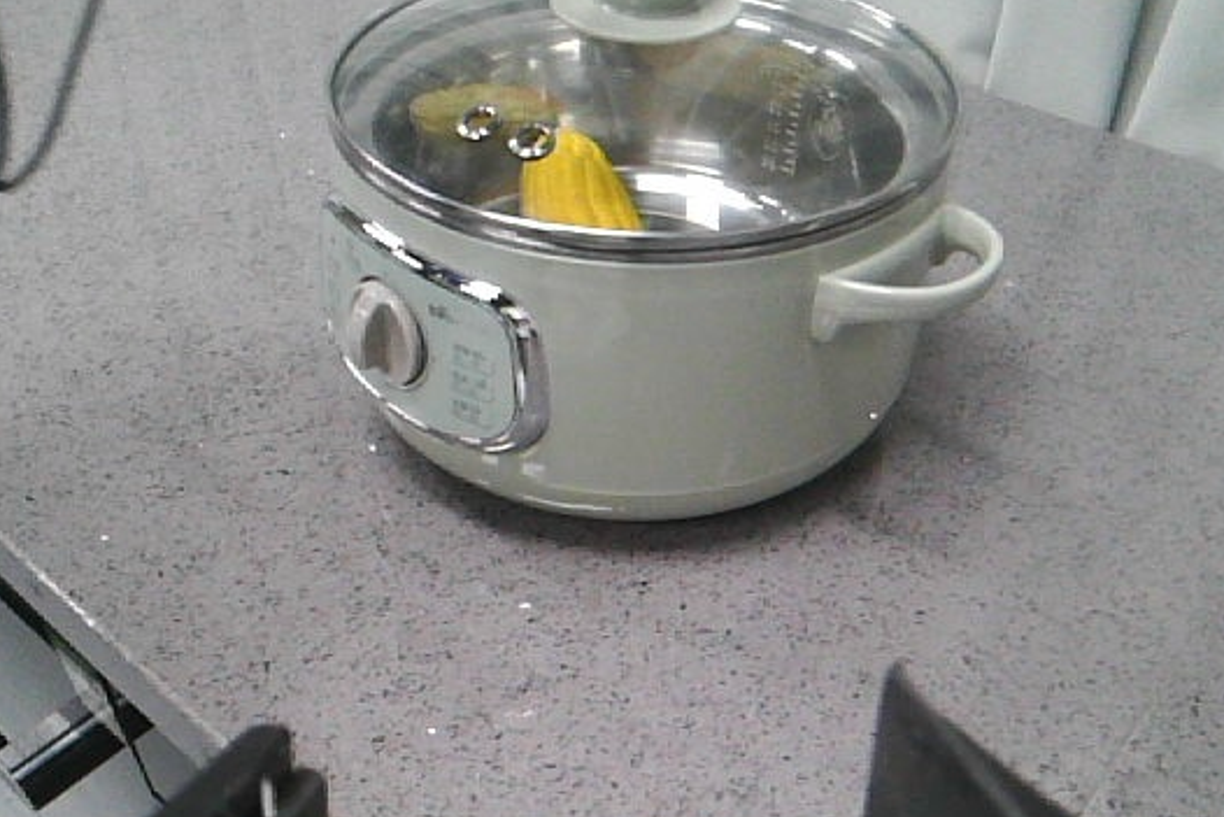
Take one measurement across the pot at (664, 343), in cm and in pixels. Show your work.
Physical span: about 23.6 cm
Opposite edges: (326, 236), (997, 236)
Span in the image = 997 - 326 = 671 px
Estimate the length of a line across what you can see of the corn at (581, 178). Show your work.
Physical span: about 4.2 cm
Opposite edges: (522, 172), (621, 182)
Span in the image = sqrt((621 - 522)^2 + (182 - 172)^2) = 100 px
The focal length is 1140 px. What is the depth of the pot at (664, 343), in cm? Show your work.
Distance from the camera = focal length * physical span / span in the image = 1140 * 23.6 / 671 = 40.1 cm
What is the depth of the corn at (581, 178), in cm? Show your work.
Distance from the camera = focal length * physical span / span in the image = 1140 * 4.2 / 100 = 47.9 cm
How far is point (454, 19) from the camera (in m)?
0.50
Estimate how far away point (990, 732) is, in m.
0.39
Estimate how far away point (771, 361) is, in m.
0.39
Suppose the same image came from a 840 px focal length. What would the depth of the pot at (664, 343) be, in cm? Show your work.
Distance from the camera = focal length * physical span / span in the image = 840 * 23.6 / 671 = 29.5 cm
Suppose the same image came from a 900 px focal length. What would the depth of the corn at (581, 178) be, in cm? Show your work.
Distance from the camera = focal length * physical span / span in the image = 900 * 4.2 / 100 = 37.8 cm
